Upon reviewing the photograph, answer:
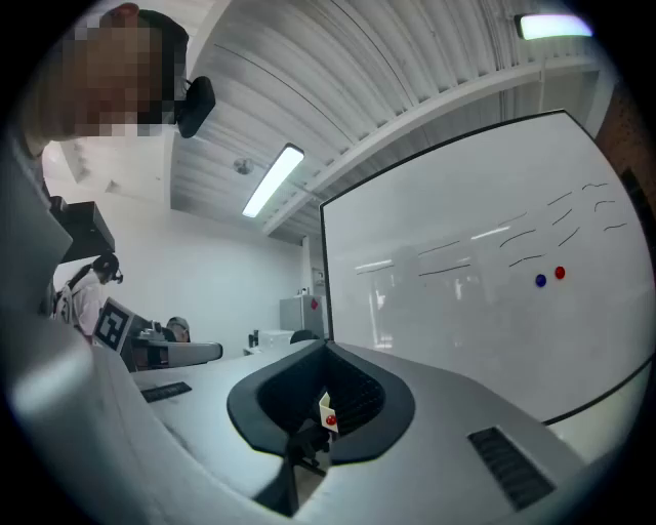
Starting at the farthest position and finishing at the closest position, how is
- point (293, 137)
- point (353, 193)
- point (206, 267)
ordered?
point (206, 267), point (293, 137), point (353, 193)

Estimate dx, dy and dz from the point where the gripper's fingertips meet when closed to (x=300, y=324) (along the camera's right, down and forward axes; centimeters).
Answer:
(-42.9, 93.6, 222.6)

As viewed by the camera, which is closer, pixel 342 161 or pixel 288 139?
pixel 288 139

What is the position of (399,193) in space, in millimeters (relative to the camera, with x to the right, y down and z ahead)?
(248, -242, 488)

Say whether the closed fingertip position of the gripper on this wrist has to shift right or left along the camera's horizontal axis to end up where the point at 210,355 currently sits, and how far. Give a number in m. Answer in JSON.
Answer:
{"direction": "left", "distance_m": 0.162}

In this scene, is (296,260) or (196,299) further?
(296,260)

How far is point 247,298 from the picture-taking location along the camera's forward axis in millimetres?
2431

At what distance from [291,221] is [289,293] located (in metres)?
1.463

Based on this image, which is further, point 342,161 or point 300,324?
point 300,324

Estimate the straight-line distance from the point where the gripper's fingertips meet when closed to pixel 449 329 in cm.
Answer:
40.4

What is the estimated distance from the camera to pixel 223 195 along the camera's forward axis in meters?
2.044

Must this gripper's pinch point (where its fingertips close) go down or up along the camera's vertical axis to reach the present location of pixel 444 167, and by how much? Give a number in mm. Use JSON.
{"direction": "up", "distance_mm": 367}

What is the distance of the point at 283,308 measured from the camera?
269.9cm

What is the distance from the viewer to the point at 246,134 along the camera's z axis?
1.300m

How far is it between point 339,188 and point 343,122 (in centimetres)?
103.9

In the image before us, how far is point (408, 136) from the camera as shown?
147.2 centimetres

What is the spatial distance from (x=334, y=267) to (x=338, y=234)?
0.136m

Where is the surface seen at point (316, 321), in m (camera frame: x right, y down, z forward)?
(-0.204, 0.997, 2.497)

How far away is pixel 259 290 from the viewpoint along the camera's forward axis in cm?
262.6

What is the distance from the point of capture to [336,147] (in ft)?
5.343

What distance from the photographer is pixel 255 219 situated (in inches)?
109.98

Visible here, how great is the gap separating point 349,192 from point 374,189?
4.84 inches

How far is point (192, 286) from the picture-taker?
1869 mm

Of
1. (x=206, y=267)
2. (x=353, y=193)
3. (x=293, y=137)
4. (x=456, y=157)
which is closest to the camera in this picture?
(x=456, y=157)

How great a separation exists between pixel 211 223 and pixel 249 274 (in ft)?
3.739

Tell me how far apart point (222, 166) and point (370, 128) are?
188.1 cm

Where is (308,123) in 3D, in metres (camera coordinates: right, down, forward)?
(-0.217, -1.480, 1.316)
